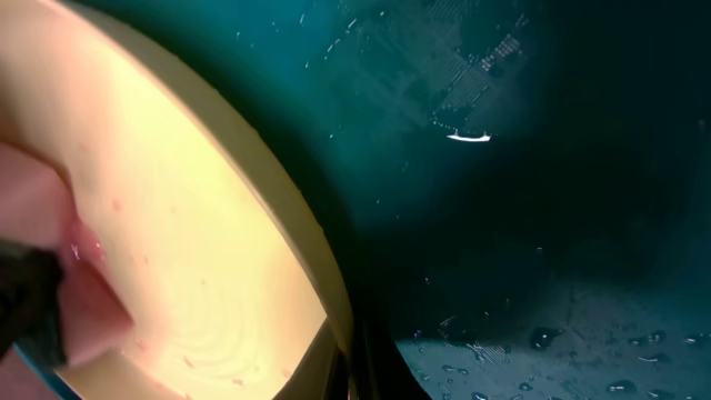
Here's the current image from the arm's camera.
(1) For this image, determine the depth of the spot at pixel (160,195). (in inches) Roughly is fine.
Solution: The depth is 4 inches.
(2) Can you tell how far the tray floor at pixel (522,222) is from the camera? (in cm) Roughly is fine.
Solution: Depth: 7 centimeters.
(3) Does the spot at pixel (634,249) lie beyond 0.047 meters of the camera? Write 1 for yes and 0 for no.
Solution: 1
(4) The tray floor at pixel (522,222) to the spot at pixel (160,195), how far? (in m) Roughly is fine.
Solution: Straight line: 0.10 meters.
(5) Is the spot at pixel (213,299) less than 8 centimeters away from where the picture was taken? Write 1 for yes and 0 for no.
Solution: 0
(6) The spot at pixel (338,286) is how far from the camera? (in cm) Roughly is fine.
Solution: Somewhere near 9 centimeters.
